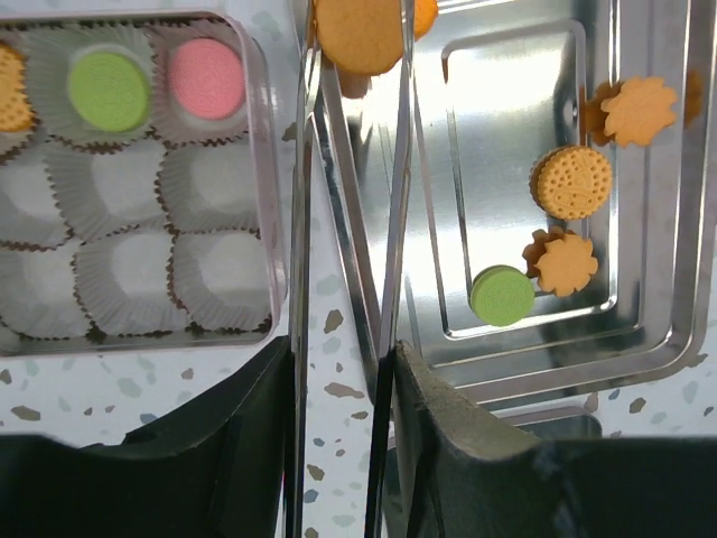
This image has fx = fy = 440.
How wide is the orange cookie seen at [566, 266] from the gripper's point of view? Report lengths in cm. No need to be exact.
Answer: Close to 4 cm.
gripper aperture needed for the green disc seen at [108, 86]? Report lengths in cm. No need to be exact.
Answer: Looks like 5 cm.
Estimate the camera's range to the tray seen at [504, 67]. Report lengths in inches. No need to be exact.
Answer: The tray seen at [504, 67] sits about 11 in away.
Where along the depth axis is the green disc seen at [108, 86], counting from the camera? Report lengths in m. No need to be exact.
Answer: I'd estimate 0.25 m.
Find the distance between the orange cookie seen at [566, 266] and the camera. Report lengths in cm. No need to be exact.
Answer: Maybe 30 cm.
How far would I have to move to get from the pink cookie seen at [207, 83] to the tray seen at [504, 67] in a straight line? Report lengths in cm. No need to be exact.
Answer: They're about 18 cm apart.
